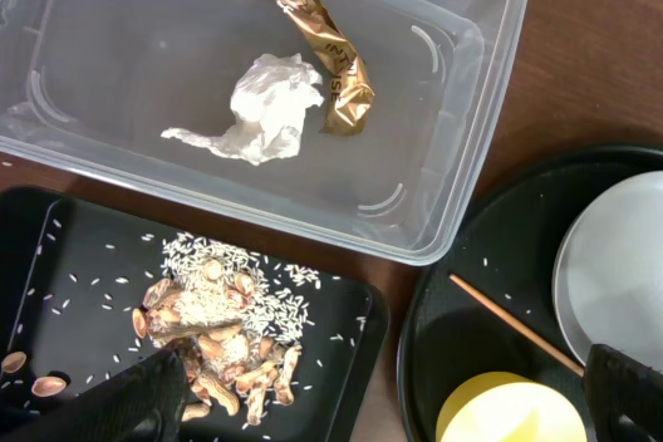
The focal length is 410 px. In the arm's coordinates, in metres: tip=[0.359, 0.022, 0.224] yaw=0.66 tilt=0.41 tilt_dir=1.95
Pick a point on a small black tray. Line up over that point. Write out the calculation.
Small black tray: at (70, 342)
Going straight down, the gripper lands at: (352, 248)
Error right in the picture ~ -0.213 m
Error up in the picture ~ -0.070 m
Picture right, in the arm's axes = (cos(yaw), sin(yaw)) = (cos(0.66), sin(0.66)) = (0.790, 0.613)
Picture up, in the arm's axes = (-sin(yaw), cos(yaw)) = (-0.613, 0.790)
Move = error right * picture right + error up * picture up = -0.213 * (0.790, 0.613) + (-0.070) * (-0.613, 0.790) = (-0.125, -0.186) m
New position = tip + move = (0.359, 0.022) + (-0.125, -0.186) = (0.234, -0.164) m
Distance to move = sqrt((-0.125)**2 + (-0.186)**2) = 0.224 m
Lined up already (within 0.02 m)? 0.224 >= 0.02, so no
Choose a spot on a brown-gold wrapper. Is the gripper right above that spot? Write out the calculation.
Brown-gold wrapper: at (347, 108)
Going straight down, the gripper lands at: (352, 248)
Error right in the picture ~ -0.004 m
Error up in the picture ~ 0.103 m
Picture right, in the arm's axes = (cos(yaw), sin(yaw)) = (cos(0.66), sin(0.66)) = (0.790, 0.613)
Picture up, in the arm's axes = (-sin(yaw), cos(yaw)) = (-0.613, 0.790)
Move = error right * picture right + error up * picture up = -0.004 * (0.790, 0.613) + 0.103 * (-0.613, 0.790) = (-0.066, 0.079) m
New position = tip + move = (0.359, 0.022) + (-0.066, 0.079) = (0.293, 0.101) m
Distance to move = sqrt((-0.066)**2 + 0.079**2) = 0.103 m
Lined up (within 0.02 m)? 0.103 >= 0.02, so no
